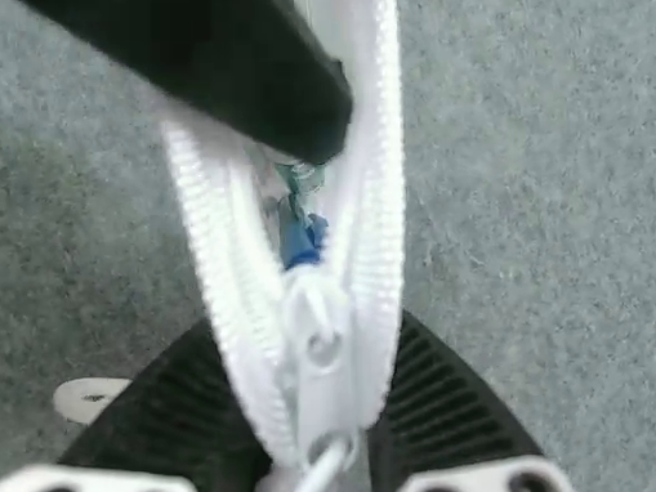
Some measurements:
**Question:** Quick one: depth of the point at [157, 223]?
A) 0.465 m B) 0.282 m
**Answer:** B

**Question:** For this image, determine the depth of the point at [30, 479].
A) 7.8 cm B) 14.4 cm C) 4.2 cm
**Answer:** A

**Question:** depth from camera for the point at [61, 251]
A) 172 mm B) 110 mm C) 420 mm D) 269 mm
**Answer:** D

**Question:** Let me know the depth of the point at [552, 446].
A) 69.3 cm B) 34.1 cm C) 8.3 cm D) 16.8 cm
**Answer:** B

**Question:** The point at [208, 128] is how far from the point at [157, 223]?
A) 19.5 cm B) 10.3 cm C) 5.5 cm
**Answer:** A

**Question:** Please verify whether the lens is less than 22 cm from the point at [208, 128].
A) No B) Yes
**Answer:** B

